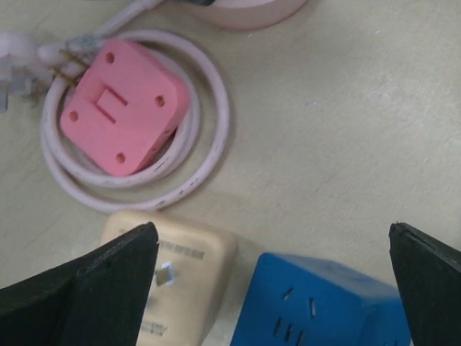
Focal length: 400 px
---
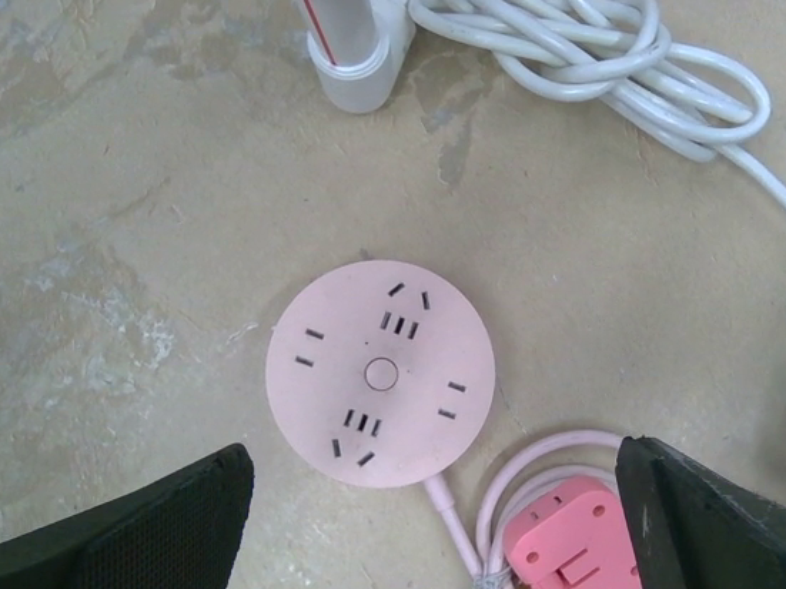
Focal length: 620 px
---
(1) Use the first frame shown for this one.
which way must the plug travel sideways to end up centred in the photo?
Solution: right
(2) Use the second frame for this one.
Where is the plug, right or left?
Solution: right
